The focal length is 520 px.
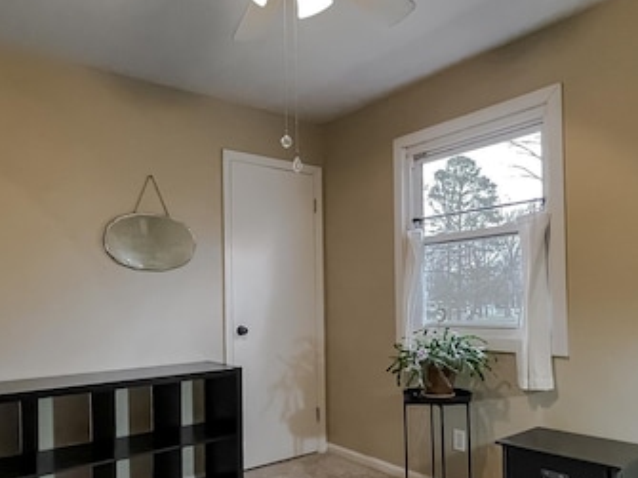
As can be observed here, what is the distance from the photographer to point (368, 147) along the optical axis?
3.75 m

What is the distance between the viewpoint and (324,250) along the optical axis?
401 centimetres

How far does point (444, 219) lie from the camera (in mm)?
3270

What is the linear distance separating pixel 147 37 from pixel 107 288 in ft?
4.55

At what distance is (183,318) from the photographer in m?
3.27

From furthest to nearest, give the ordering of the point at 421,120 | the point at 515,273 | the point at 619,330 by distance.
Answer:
the point at 421,120 → the point at 515,273 → the point at 619,330

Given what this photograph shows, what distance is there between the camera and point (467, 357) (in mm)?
2717

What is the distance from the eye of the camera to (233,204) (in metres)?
3.56

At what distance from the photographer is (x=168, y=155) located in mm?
3319

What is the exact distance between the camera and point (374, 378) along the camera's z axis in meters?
3.54

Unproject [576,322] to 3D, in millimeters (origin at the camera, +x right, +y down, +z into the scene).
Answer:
(1232, 416, 2543)

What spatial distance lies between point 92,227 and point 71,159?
395 mm

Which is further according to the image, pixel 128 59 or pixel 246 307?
pixel 246 307

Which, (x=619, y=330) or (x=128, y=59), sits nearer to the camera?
(x=619, y=330)

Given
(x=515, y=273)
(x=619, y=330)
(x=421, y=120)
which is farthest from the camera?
(x=421, y=120)

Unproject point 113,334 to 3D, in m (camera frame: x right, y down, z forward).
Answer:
(-1.22, 0.57, 2.99)

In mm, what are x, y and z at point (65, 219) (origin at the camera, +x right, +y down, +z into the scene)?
(-1425, -95, 2892)

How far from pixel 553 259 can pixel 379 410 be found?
154 cm

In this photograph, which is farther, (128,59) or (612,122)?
(128,59)

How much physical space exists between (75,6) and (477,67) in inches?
82.8

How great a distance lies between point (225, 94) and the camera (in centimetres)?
353

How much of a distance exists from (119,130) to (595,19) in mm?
2559

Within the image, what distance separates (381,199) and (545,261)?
1238 mm
